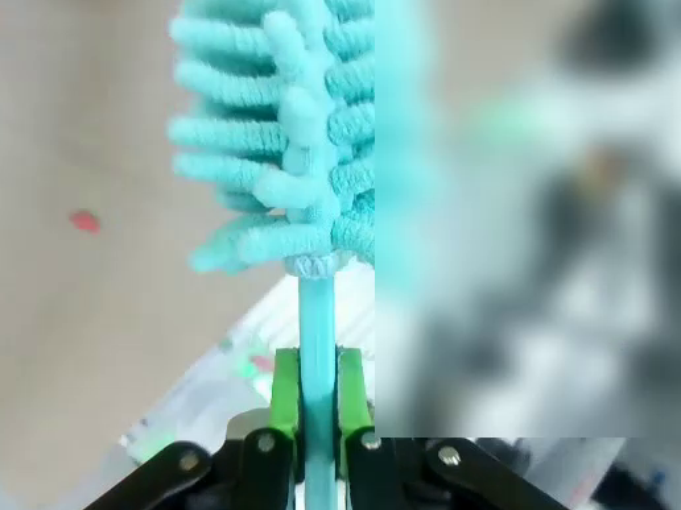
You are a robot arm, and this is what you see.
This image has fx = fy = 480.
<question>Can you tell how far the point at 518,509 is from the camera (mm)? Digits only.</question>
<answer>83</answer>
<question>What's the front-to-back distance from the point at 218,41 to the point at 256,341, relative to the camera (mm)? Digits only.</question>
<answer>545</answer>
<question>Checking: how far is the point at 172,156 from my camera right now (mm)? Digits only.</question>
<answer>391</answer>
<question>What's the depth to the point at 337,11 (mm)? Digits only.</question>
<answer>99</answer>
<question>the depth at the point at 112,248 (mm)? Digits only.</question>
<answer>378</answer>
<question>The point at 248,40 — depth (mm)? Digits only.</question>
<answer>97</answer>
